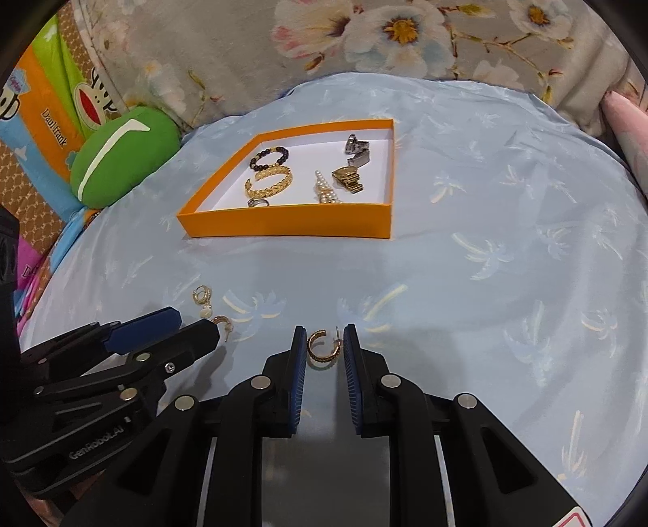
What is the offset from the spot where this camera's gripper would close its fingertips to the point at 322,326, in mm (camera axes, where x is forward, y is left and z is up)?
(19, 3, 4)

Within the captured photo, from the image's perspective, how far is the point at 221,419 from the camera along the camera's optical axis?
59 mm

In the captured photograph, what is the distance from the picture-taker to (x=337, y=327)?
0.146m

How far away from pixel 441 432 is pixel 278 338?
0.356 ft

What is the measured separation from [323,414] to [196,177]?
398 mm

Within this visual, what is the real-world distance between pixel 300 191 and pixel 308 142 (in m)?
0.132

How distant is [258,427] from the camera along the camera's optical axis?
0.206ft

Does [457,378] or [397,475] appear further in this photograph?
[457,378]

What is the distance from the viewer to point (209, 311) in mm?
172

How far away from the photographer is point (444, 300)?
14.2cm

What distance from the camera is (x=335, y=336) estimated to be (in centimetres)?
14.3

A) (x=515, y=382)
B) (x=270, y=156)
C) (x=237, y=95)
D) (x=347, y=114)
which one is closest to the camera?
(x=515, y=382)

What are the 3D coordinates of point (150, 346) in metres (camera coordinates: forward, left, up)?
(0.093, 0.082, -0.034)

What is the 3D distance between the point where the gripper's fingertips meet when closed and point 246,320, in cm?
6.3

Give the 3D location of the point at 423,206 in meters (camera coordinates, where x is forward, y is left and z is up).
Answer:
(0.202, -0.085, 0.058)

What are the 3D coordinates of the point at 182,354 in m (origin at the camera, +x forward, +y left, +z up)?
(0.102, 0.069, -0.039)

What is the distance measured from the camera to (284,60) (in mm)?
390

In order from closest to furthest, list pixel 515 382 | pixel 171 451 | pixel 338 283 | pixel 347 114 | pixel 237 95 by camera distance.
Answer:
pixel 171 451, pixel 515 382, pixel 338 283, pixel 347 114, pixel 237 95

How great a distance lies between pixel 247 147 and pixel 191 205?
0.463ft

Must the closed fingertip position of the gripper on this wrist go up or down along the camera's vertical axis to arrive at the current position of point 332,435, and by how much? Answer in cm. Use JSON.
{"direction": "down", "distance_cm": 4.5}

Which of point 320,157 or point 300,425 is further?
point 320,157

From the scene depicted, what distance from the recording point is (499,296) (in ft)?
0.437

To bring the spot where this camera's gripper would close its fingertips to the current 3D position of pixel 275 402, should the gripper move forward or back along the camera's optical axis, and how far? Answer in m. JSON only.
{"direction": "back", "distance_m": 0.056}

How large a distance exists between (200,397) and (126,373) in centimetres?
7.3

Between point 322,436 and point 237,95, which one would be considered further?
point 237,95

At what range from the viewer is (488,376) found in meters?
0.106

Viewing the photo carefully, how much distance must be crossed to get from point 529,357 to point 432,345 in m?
0.063
